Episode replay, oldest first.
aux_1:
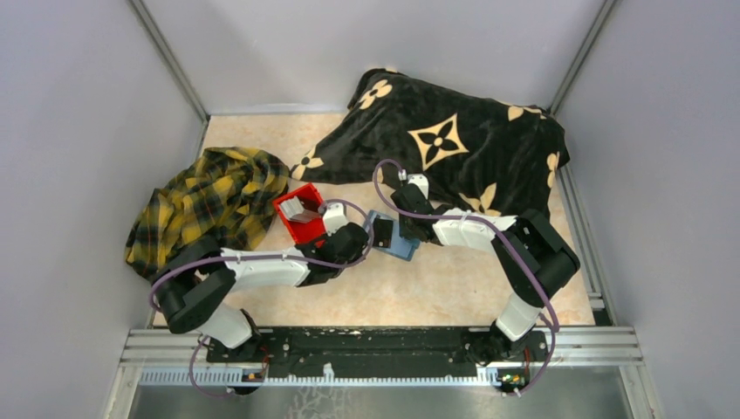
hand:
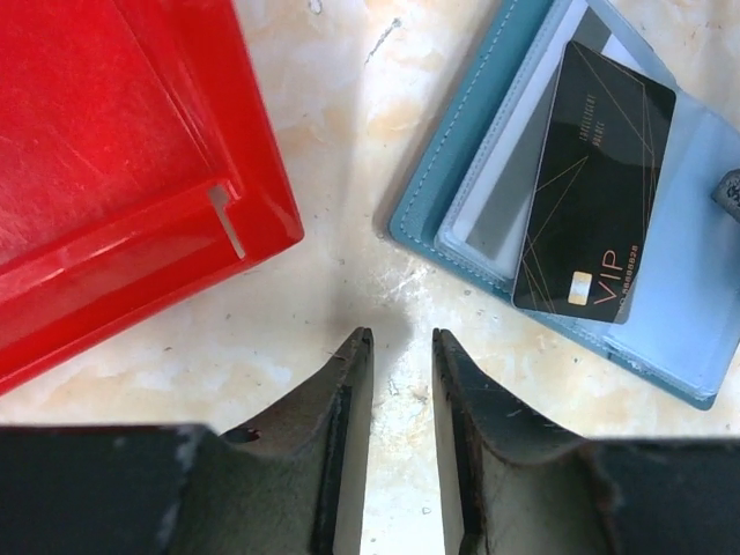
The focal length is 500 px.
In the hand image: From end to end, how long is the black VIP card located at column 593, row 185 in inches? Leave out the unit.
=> 3.4
